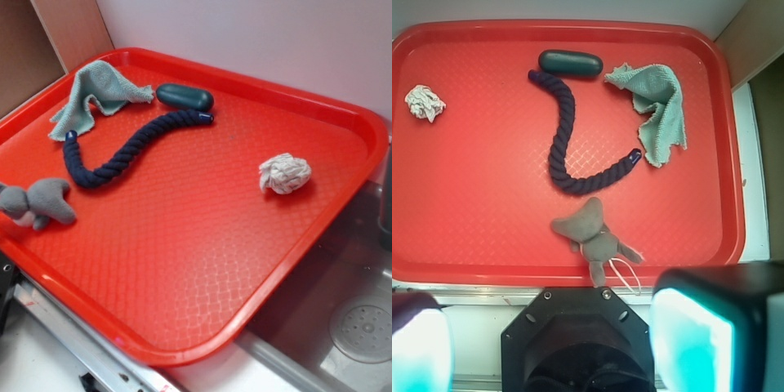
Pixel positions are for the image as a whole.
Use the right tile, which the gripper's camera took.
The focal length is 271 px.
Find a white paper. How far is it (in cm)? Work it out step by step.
Pixel: (425, 101)
Edge pixels: (410, 90), (435, 116)
Apparent span = √((435 - 410)² + (116 - 90)²) = 36 px
Actual span ≈ 3.9 cm
Distance from the camera = focal length · actual span / apparent span = 271 · 3.9 / 36 = 29.4 cm
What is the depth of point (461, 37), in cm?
31.2
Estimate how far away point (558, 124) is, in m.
0.30
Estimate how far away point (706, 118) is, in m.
0.31
